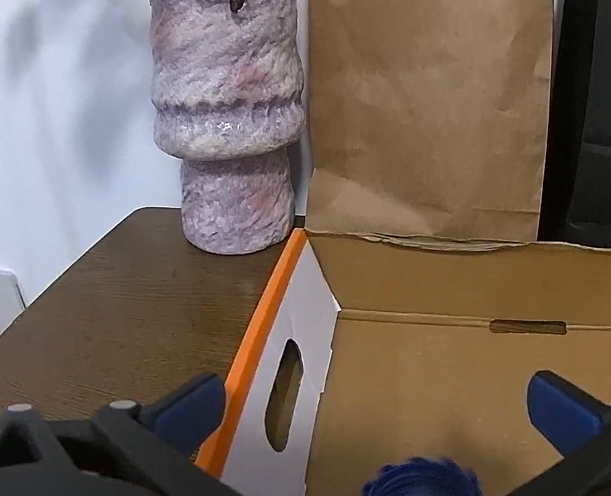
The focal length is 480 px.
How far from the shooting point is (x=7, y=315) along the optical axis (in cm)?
79.5

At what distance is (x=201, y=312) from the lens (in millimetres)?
365

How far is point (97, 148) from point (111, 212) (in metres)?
0.090

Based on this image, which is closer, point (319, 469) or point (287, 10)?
point (319, 469)

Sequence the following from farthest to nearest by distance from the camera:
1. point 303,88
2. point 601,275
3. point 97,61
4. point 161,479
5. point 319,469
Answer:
point 97,61
point 303,88
point 601,275
point 319,469
point 161,479

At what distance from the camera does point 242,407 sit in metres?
0.192

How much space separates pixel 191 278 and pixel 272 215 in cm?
9.3

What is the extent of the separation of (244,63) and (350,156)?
0.427 feet

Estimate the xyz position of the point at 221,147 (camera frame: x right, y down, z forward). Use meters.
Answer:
(-0.068, -0.079, 0.369)

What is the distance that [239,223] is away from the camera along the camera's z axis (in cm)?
42.2

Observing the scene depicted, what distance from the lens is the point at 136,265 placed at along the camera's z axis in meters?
0.432

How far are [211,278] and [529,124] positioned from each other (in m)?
0.297

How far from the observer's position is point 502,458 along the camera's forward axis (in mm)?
227

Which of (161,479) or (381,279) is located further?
(381,279)

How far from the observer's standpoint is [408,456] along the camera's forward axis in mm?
236

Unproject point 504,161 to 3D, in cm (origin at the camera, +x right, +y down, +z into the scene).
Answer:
(16.2, -7.3, 36.4)

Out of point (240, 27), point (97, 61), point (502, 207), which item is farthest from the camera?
point (97, 61)

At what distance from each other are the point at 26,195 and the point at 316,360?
0.590m

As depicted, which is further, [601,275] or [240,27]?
[240,27]

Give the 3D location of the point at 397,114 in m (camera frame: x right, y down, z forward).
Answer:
(0.075, -0.112, 0.381)

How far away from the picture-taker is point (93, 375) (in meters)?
0.304

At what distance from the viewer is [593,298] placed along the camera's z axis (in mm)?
299

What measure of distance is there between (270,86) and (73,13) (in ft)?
1.091
